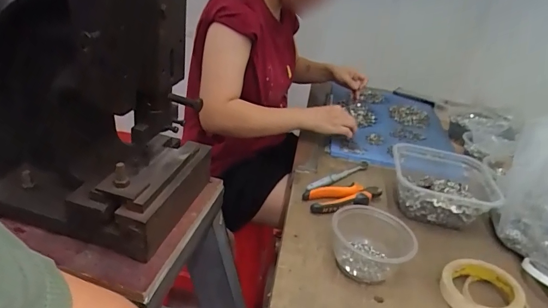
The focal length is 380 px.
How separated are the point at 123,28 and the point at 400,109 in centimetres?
82.4

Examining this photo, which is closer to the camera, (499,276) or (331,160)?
(499,276)

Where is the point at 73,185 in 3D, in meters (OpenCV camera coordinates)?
(-0.313, 0.050, 0.590)

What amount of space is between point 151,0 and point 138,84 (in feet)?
0.389

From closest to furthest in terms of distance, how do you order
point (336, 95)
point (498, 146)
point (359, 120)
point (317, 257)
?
point (317, 257) < point (498, 146) < point (359, 120) < point (336, 95)

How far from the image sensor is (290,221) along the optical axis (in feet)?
2.006

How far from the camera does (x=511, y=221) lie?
24.39 inches

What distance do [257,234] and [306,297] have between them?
909 mm

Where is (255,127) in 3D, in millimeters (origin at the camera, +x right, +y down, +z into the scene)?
(-41, -57, 819)

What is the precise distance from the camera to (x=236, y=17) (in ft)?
2.494

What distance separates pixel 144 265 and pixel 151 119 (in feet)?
0.685

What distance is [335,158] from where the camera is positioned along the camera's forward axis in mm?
827

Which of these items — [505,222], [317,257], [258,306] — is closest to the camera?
[317,257]

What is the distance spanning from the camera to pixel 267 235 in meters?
1.393

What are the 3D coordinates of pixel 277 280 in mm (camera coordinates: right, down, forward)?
(5, 169, 503)

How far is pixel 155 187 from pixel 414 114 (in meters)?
0.775

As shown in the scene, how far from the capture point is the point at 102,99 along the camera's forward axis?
0.491 metres

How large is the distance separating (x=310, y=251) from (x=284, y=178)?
14.70 inches

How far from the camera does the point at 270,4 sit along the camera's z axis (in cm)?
88.3

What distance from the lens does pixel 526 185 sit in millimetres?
630

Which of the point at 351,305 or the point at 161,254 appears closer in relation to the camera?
the point at 351,305

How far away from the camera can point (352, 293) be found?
1.641 ft
